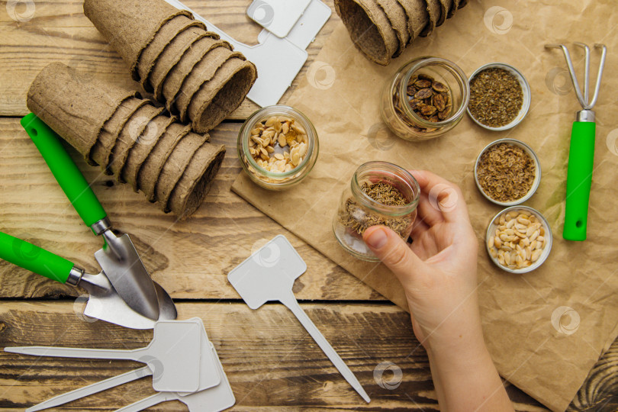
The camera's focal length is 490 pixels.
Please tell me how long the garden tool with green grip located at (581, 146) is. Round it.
Around 18 cm

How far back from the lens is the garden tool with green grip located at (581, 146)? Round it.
Around 45 cm

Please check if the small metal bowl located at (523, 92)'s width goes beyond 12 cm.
No

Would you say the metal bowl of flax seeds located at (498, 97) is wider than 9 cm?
No

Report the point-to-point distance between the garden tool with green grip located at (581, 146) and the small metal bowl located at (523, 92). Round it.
Around 7 cm

